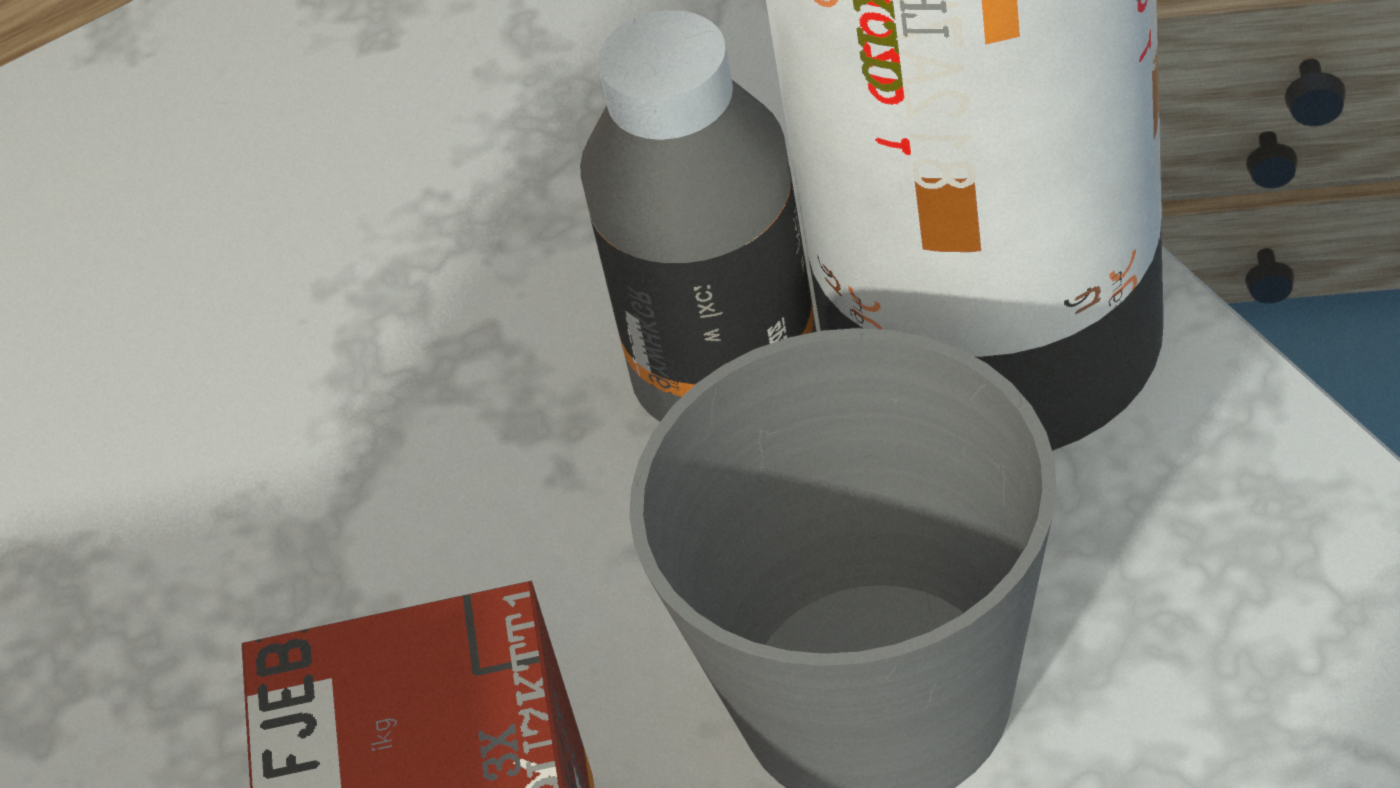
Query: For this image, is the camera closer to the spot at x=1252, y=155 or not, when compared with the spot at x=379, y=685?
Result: no
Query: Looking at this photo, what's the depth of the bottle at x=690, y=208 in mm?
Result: roughly 654 millimetres
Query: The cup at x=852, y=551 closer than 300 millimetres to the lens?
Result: no
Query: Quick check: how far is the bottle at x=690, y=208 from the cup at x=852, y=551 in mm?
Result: roughly 90 millimetres
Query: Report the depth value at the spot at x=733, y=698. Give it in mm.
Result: roughly 606 millimetres
